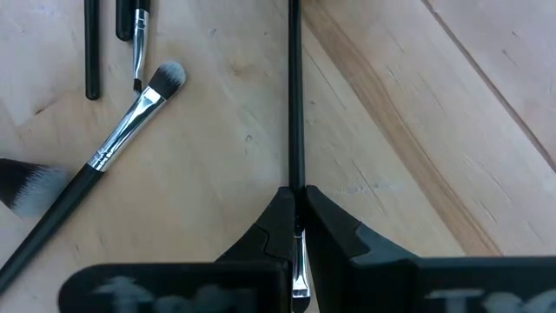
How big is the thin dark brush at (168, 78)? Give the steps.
True span ≈ 1.1 cm
Edge pixels: (158, 92), (179, 64)
Span in pixels = √((179 - 158)² + (92 - 64)²) = 35 px
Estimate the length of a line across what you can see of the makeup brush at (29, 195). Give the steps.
True span ≈ 1.8 cm
Edge pixels: (26, 216), (35, 164)
Span in pixels = √((35 - 26)² + (216 - 164)²) = 53 px
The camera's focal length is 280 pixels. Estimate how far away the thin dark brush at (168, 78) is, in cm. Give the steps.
Depth = focal length · true span / span in pixels = 280 · 1.1 / 35 = 8.8 cm
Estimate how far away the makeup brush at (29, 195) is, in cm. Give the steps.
Depth = focal length · true span / span in pixels = 280 · 1.8 / 53 = 9.5 cm
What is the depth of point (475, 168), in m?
0.09
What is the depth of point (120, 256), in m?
0.09
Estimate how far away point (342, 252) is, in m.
0.06
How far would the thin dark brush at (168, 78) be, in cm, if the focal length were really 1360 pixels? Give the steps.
Depth = focal length · true span / span in pixels = 1360 · 1.1 / 35 = 42.7 cm
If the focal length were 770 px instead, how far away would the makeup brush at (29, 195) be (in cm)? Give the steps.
Depth = focal length · true span / span in pixels = 770 · 1.8 / 53 = 26.2 cm
